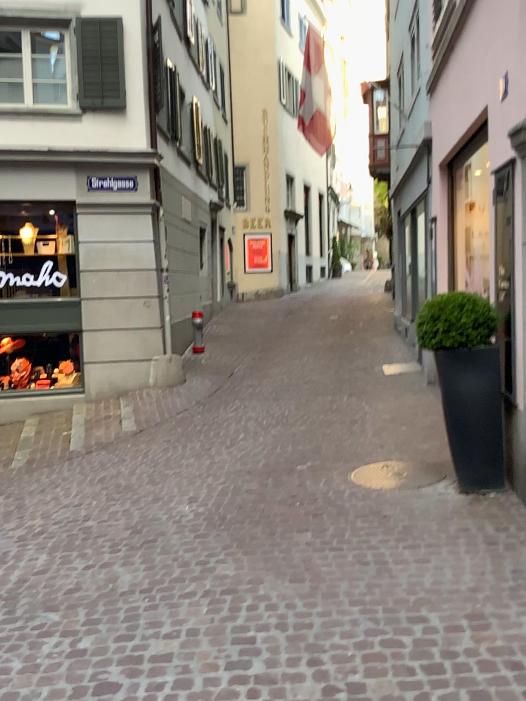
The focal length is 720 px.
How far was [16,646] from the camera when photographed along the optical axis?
3164 millimetres

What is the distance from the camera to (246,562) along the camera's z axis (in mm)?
3836

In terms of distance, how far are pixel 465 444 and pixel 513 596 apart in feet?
5.61

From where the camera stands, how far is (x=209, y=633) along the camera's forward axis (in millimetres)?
3068

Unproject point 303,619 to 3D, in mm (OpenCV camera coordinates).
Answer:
(173, 1144, 3105)

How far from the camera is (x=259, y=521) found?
4475mm

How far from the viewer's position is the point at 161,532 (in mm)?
4486

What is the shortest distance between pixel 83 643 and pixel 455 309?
3.11 m

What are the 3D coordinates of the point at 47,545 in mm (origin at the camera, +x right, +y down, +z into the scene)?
(-1331, 1201, 4473)

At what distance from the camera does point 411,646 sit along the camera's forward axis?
2794 millimetres

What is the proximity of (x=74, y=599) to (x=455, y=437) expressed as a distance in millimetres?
2596

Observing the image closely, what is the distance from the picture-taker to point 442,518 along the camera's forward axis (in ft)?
13.9

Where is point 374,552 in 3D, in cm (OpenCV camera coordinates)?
(58, 105, 380)

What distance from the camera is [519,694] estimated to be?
2.42 m

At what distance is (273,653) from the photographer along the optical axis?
9.32 ft
